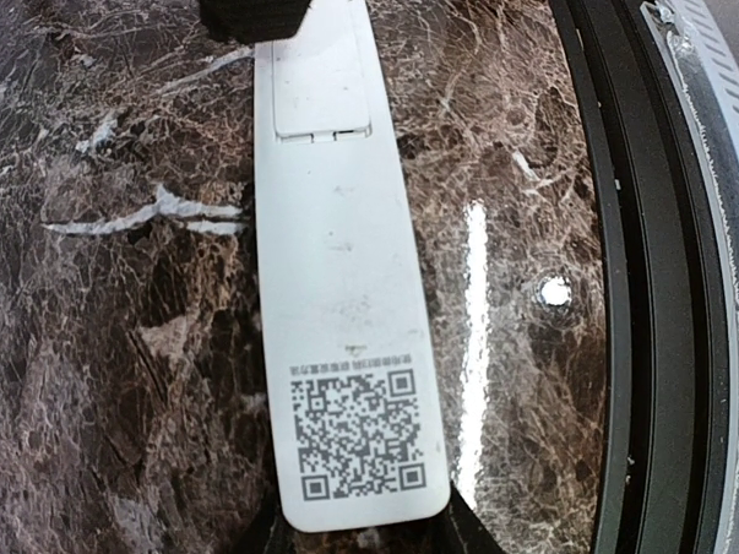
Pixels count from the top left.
Query: For this image, determine the depth of the surface at [400, 258]. Answer in m. Answer in JSON.
Result: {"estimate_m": 0.091}
Query: For this image, determine the depth of the surface at [381, 85]. Answer in m. Answer in JSON.
Result: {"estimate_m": 0.103}
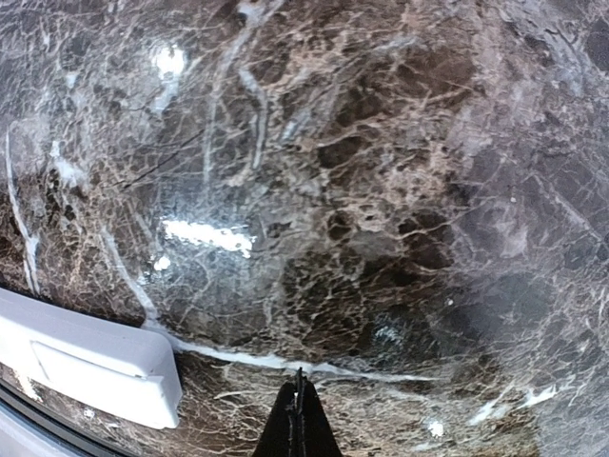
Query: For this image, determine the depth of the surface at [72, 357]. Answer in m. Answer in JSON.
Result: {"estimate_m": 0.092}
Query: For this image, determine the depth of the surface at [72, 378]. Answer in m. Answer in JSON.
Result: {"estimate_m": 0.096}
